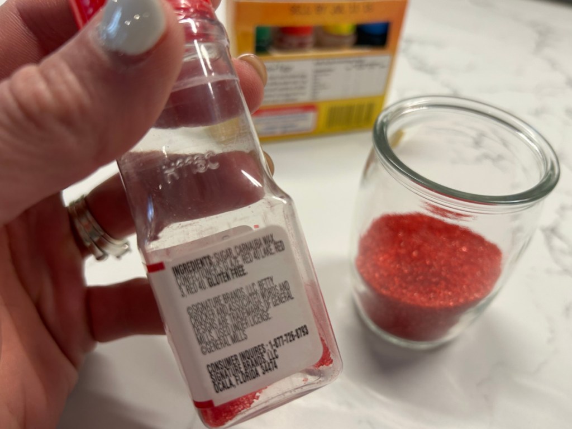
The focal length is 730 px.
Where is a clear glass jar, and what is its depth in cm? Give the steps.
Position in the image: (443, 215)
Edges: (394, 342), (487, 105)
Span in pixels = √((487 − 394)² + (342 − 105)²) = 255 px
True span ≈ 8.3 cm
Distance from the camera = focal length × true span / span in pixels = 730 × 8.3 / 255 = 23.8 cm
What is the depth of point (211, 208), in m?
0.192
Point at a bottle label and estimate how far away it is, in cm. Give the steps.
Position in the image: (236, 313)
Edges: (224, 234), (250, 392)
Span in pixels = √((250 − 224)² + (392 − 234)²) = 160 px
True span ≈ 4.1 cm
Distance from the camera = focal length × true span / span in pixels = 730 × 4.1 / 160 = 18.7 cm
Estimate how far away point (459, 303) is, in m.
0.229
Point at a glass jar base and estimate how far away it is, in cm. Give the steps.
Position in the image: (397, 338)
Edges: (356, 309), (444, 344)
Span in pixels = √((444 − 356)² + (344 − 309)²) = 95 px
True span ≈ 3.2 cm
Distance from the camera = focal length × true span / span in pixels = 730 × 3.2 / 95 = 24.6 cm
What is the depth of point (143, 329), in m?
0.234
